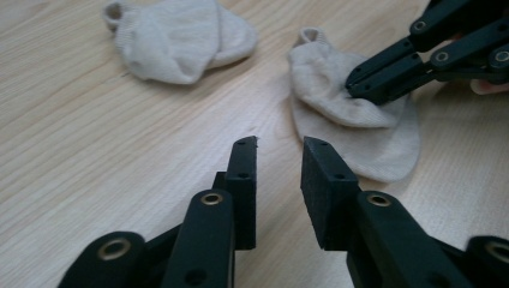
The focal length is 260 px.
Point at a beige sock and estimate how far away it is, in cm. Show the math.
Pixel: (370, 131)
Edges: (290, 70), (418, 154)
Size in the image = √((418 − 290)² + (154 − 70)²) = 153 px
True size ≈ 8.8 cm
Distance from the camera = focal length × true size ÷ size in the image = 260 × 8.8 ÷ 153 = 15.0 cm
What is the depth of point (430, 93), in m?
0.18
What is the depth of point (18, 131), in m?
0.15
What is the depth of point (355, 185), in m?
0.07
